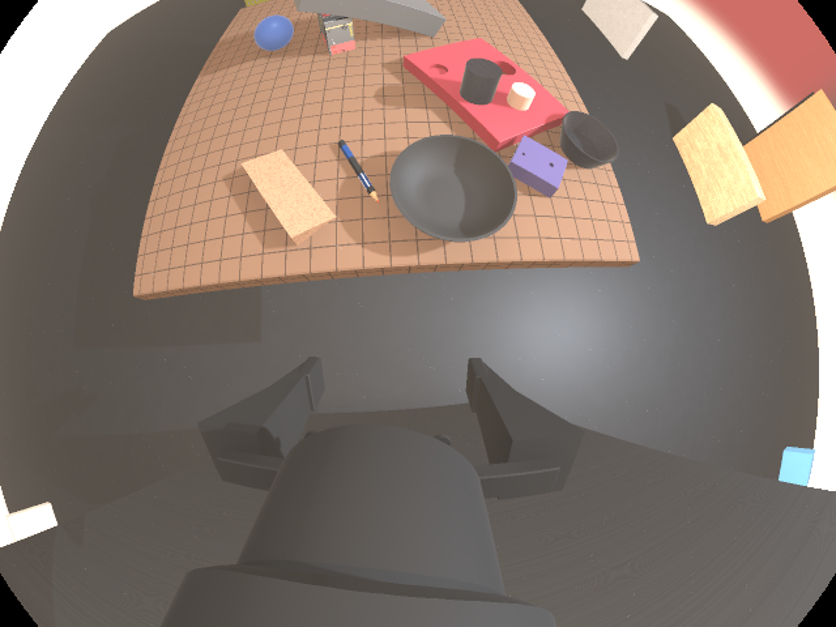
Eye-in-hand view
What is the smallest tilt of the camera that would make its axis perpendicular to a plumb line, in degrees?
81°
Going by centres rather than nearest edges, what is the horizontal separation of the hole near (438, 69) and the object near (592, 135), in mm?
219 mm
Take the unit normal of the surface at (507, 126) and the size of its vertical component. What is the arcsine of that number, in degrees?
90°
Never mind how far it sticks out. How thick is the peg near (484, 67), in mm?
44 mm
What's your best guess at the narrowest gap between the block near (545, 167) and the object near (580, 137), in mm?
20 mm
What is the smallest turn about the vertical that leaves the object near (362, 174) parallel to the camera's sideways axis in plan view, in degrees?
60°
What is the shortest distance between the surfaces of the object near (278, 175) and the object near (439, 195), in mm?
65 mm
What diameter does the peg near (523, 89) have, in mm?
31 mm
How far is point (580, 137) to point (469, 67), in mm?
183 mm
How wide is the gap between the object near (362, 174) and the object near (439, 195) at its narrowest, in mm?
24 mm
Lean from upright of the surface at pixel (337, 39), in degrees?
0°
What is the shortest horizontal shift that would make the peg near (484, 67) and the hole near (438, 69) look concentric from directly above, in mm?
68 mm
